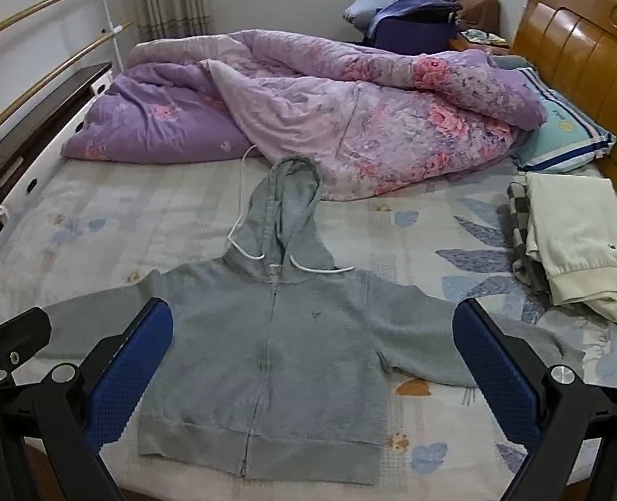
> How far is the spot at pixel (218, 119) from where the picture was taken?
101.8cm
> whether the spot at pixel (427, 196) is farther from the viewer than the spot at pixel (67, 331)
yes
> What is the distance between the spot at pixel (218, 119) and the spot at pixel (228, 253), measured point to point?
50.0cm
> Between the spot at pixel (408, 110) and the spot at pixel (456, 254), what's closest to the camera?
the spot at pixel (456, 254)
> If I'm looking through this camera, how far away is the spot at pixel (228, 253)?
76.7cm
